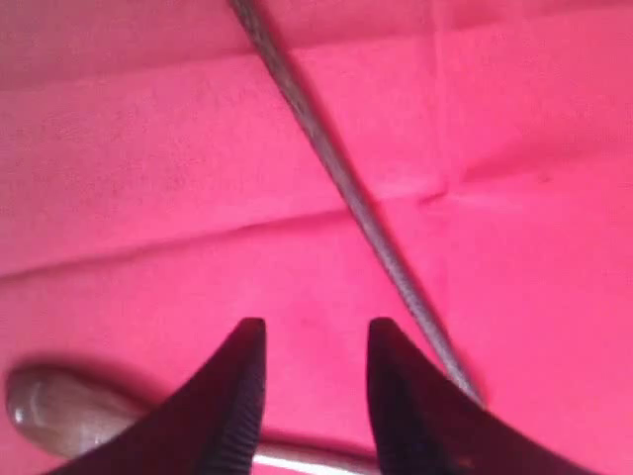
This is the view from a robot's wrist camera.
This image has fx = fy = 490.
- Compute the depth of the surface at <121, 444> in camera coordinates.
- 6.7 cm.
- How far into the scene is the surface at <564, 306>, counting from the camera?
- 18.4 cm.
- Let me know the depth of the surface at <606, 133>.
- 15.7 cm.
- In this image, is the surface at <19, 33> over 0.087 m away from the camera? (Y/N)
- Y.
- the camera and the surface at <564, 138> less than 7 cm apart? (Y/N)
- N.
